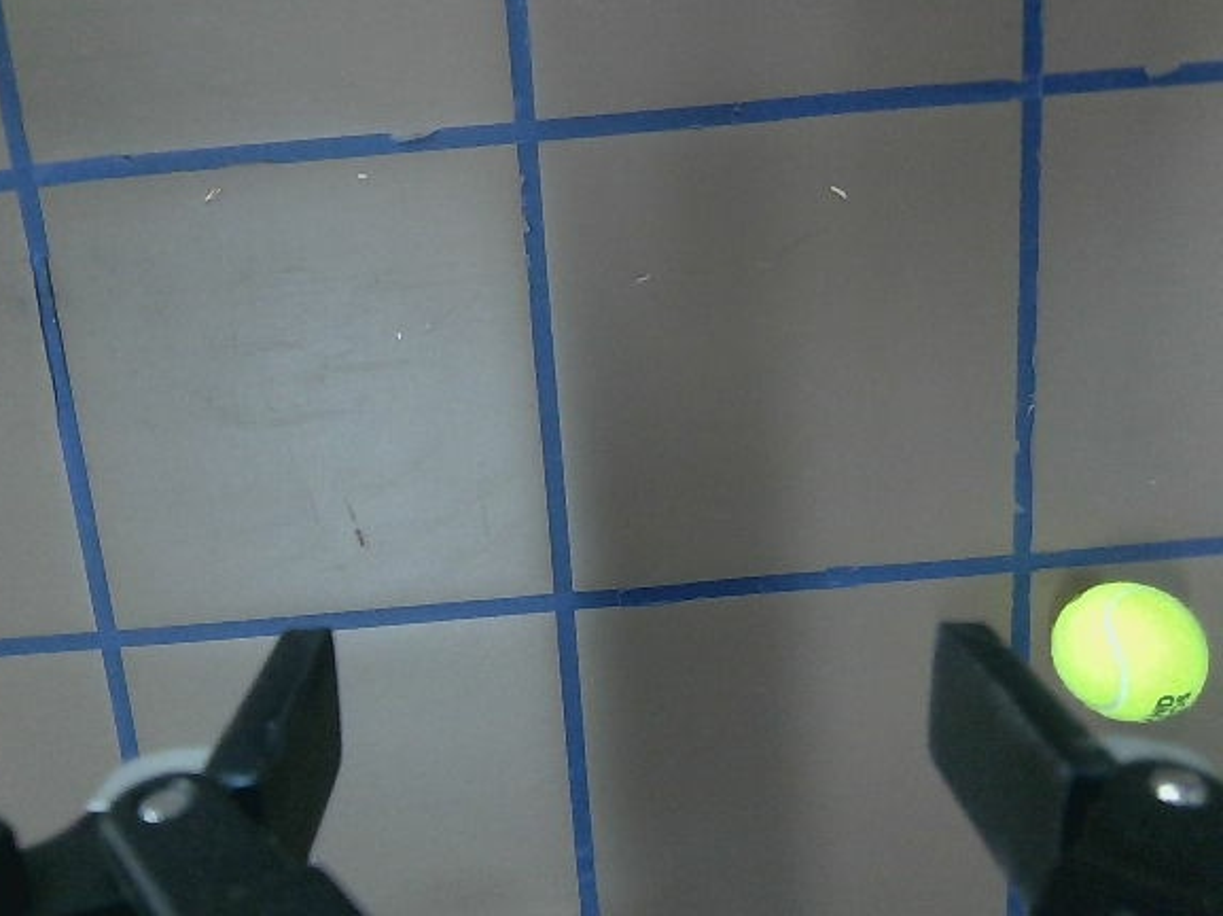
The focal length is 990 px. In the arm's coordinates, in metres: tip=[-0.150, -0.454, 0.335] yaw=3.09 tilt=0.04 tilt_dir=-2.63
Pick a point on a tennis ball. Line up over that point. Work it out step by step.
Tennis ball: pixel (1130, 649)
Going straight down, the gripper lands at: (580, 355)
Gap right in the picture ≈ 0.255 m
Gap up in the picture ≈ -0.137 m
Picture right, in the arm's axes = (cos(yaw), sin(yaw)) = (cos(3.09), sin(3.09)) = (-0.999, 0.052)
Picture up, in the arm's axes = (-sin(yaw), cos(yaw)) = (-0.052, -0.999)
Move = gap right · picture right + gap up · picture up = 0.255 · (-0.999, 0.052) + (-0.137) · (-0.052, -0.999) = (-0.248, 0.150) m
Target = tip + move = (-0.150, -0.454) + (-0.248, 0.150) = (-0.398, -0.304) m
Length of the move = √((-0.248)² + 0.150²) = 0.290 m
Already lined up (within 0.02 m)? 0.290 ≥ 0.02, so no
